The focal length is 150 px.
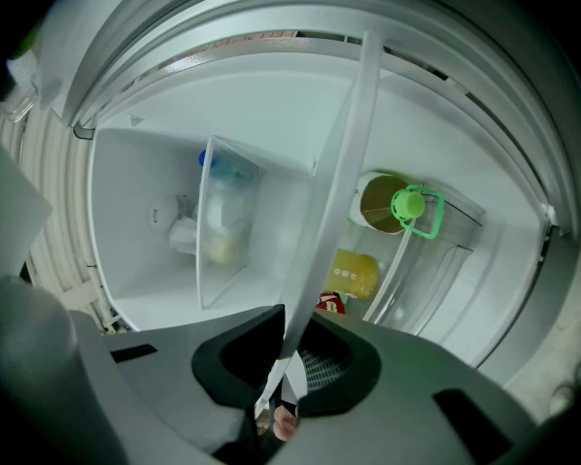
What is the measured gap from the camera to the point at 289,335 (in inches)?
3.22

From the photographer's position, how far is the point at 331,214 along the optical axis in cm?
6.4

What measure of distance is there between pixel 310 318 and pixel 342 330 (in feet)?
0.064

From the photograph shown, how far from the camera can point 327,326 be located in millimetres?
69

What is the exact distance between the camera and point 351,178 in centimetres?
6.0

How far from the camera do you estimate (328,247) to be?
0.067 metres

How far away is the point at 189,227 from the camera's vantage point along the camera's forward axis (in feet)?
1.214

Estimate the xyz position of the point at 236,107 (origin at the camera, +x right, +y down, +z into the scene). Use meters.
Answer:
(-0.070, -0.162, 0.149)

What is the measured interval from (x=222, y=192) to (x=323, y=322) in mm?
336

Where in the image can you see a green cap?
[411,205]

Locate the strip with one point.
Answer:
[340, 164]

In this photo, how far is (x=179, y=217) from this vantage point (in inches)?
14.82

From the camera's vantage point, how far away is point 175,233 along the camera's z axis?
1.193ft

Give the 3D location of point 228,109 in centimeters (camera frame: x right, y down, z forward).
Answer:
(-8.2, -16.3, 15.2)

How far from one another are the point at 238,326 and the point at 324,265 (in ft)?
0.177

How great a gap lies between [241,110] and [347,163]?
183 mm
